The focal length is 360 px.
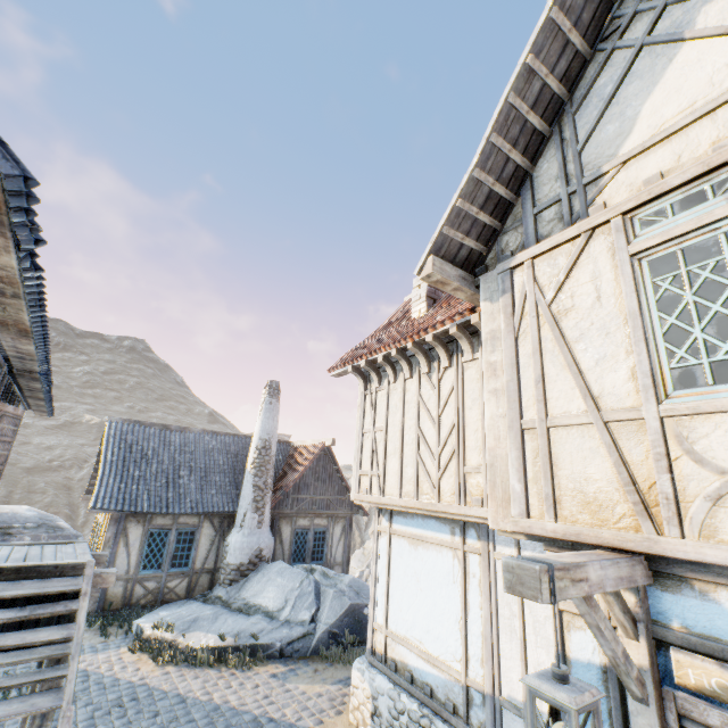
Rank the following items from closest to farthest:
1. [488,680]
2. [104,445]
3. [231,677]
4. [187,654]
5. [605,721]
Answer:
[605,721] < [488,680] < [231,677] < [187,654] < [104,445]

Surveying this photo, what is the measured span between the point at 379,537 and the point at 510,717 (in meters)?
3.55

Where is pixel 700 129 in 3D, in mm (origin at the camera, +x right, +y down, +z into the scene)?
(2971, -2076, 3217)

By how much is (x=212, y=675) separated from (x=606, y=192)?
457 inches

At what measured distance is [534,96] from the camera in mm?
4277

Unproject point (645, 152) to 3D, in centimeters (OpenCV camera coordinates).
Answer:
(275, -206, 356)

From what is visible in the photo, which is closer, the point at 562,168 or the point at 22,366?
the point at 562,168

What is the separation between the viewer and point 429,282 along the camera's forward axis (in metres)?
4.82

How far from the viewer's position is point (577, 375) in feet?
11.1

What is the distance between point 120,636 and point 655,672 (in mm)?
12440

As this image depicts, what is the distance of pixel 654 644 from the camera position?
8.79 feet

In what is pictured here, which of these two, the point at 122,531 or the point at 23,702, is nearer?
the point at 23,702

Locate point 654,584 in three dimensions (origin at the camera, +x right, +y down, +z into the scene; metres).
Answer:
(2.21, 1.67, 2.76)

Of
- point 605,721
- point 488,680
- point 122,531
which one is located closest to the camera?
point 605,721

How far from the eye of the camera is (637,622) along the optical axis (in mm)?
2686

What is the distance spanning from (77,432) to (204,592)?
59.0 metres

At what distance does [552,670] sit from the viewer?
1.97m

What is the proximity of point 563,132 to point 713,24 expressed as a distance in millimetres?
1370

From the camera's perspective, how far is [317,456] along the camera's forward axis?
50.6ft

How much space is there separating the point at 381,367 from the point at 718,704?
6.53m

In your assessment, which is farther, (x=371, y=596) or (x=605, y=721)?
(x=371, y=596)

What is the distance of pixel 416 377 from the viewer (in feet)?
23.2

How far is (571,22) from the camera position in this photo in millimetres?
4055
